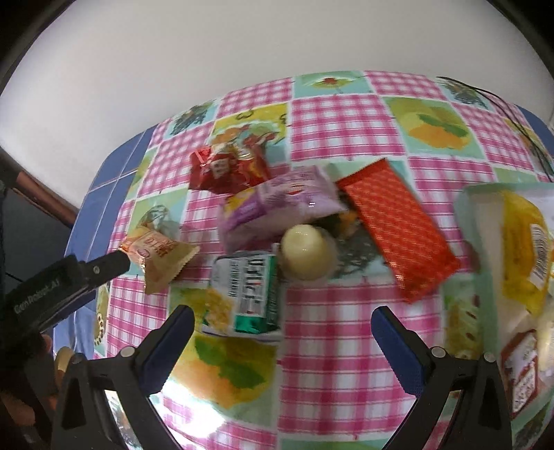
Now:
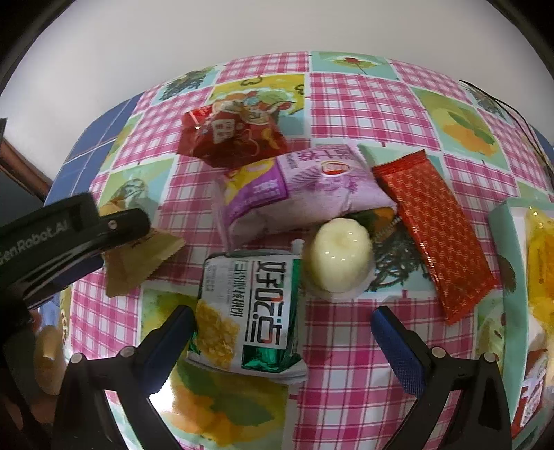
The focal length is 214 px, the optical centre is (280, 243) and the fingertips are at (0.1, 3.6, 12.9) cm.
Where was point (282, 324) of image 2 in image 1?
[262, 300]
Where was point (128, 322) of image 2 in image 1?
[158, 314]
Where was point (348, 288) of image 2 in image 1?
[315, 276]
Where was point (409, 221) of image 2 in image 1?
[365, 221]
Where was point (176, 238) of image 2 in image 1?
[191, 248]
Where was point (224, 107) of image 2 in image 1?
[219, 149]
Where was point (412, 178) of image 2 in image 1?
[370, 185]
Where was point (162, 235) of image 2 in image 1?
[181, 246]
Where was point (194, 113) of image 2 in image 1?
[199, 153]
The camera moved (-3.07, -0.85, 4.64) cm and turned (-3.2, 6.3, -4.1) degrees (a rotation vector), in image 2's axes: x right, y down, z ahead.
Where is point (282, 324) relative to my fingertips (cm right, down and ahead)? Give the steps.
Same point in image 1: (262, 300)
Lens distortion: small
Without the rotation = (262, 300) rotated by (3.2, -6.3, 4.1) degrees = (235, 286)
Parallax in x = 235 − 282 = -47 px
Pixels from centre = 235 − 280 = -45 px
Depth = (focal length × move right − pixels from centre × move ahead) / parallax = (214 × (-3.07) − (-45) × 4.64) / (-47) = (-656.98 − (-208.8)) / (-47) = -448.18 / (-47) = 9.5 cm
Right of the camera ≈ 0.1 cm
Down from the camera ≈ 3.8 cm
Offset = (right, down, depth) − fingertips = (0.1, 3.8, 9.5) − (0.1, 3.6, 12.9) = (0.0, 0.2, -3.4) cm
Between the fingers? maybe
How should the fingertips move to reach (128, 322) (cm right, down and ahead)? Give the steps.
Same point in image 1: (158, 314)
Lens distortion: too large to triangulate
Depth by eye ≈ 12.9 cm
Right of the camera ≈ -12.0 cm
Down from the camera ≈ 6.2 cm
Offset = (right, down, depth) − fingertips = (-12.0, 6.2, 12.9) − (0.1, 3.6, 12.9) = (-12.1, 2.6, 0.0) cm
Between the fingers? no
